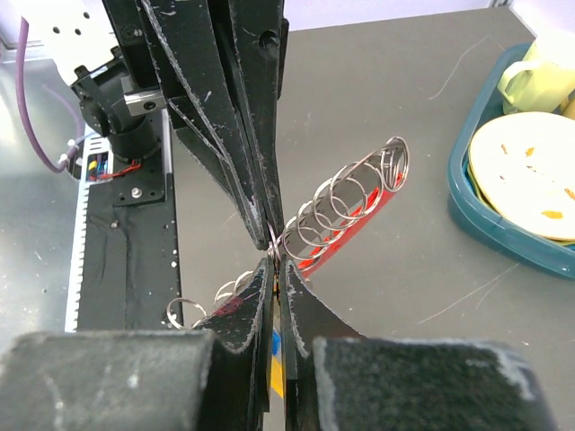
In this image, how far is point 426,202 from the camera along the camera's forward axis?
19.08 inches

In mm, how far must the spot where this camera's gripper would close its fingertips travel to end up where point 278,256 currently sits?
4

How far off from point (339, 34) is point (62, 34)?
490mm

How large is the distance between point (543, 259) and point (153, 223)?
1.509 feet

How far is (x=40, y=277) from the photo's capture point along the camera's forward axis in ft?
1.387

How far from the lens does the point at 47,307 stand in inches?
15.93

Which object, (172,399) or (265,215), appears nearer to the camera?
(172,399)

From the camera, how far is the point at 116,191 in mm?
481

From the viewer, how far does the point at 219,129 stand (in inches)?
5.15

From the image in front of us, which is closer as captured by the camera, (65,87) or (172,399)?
(172,399)

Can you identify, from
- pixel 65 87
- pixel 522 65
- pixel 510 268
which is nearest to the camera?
pixel 510 268

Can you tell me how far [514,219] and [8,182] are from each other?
677mm

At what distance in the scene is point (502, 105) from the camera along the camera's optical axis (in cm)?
52.5

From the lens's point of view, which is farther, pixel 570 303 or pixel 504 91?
pixel 504 91

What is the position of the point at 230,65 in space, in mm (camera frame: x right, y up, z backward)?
(-21, 56, -128)

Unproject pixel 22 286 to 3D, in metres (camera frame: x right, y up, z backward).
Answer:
(-0.318, -0.082, -0.417)

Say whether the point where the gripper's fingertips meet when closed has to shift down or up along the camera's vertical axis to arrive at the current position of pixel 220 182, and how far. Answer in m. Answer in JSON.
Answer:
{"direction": "up", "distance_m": 0.037}

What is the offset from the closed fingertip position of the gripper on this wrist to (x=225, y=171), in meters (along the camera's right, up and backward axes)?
(-0.024, 0.041, -0.008)

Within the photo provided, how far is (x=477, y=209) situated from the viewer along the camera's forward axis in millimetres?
382

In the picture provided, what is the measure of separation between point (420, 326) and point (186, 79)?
0.377 meters

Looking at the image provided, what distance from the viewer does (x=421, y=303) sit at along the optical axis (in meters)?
0.414

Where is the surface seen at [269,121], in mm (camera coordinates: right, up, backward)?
(-7, 37, -136)

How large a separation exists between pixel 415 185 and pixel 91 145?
19.14 inches

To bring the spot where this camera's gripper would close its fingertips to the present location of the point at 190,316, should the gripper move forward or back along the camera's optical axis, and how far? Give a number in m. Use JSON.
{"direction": "forward", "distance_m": 0.256}

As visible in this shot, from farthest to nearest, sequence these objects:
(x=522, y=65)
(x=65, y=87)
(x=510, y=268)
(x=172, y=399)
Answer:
(x=65, y=87) → (x=522, y=65) → (x=510, y=268) → (x=172, y=399)

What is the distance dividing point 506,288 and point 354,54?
1.547 feet

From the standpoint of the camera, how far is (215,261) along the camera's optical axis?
0.439 meters
